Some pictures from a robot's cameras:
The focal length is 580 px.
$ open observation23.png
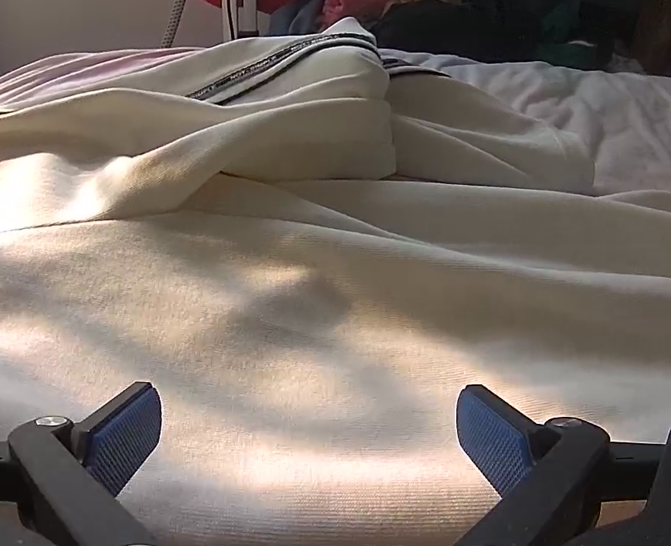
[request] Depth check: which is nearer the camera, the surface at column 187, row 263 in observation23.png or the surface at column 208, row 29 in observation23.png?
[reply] the surface at column 187, row 263 in observation23.png
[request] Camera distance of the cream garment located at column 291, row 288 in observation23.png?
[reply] approx. 258 millimetres
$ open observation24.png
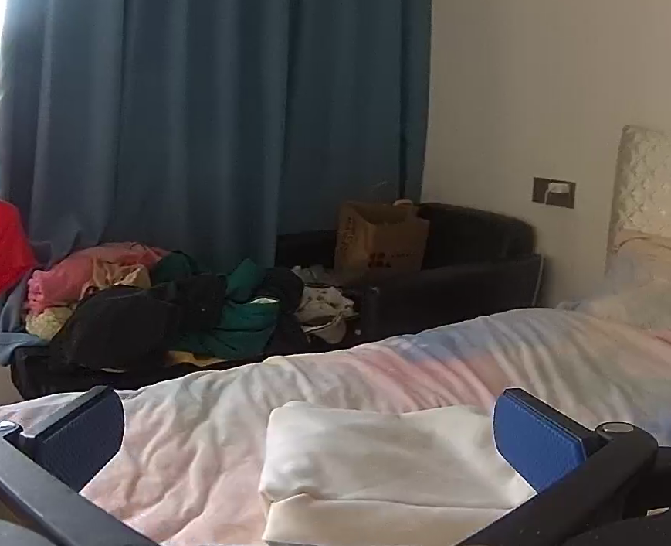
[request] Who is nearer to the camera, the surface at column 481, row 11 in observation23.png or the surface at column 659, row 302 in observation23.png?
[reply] the surface at column 659, row 302 in observation23.png
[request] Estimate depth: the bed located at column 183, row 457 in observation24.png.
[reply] approx. 669 millimetres
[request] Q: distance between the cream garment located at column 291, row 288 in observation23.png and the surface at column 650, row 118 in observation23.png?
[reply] approx. 572 millimetres
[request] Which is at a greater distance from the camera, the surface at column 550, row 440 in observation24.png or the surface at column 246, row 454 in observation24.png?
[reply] the surface at column 246, row 454 in observation24.png
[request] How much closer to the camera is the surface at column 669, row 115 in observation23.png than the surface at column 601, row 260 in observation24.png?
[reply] 1003 millimetres
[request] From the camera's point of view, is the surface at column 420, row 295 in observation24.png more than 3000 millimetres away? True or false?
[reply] false
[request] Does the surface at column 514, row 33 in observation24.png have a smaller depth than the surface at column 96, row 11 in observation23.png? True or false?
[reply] false
